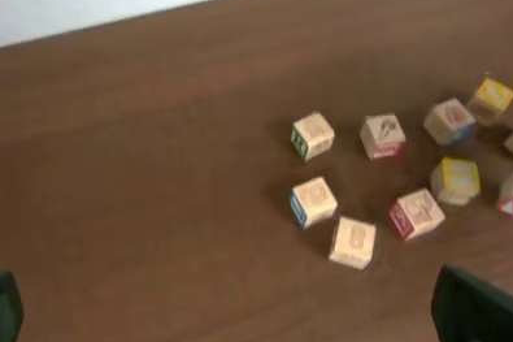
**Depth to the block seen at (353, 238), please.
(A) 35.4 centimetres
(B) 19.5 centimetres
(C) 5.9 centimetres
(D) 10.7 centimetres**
A

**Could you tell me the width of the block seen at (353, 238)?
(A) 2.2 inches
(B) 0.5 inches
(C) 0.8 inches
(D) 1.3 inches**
D

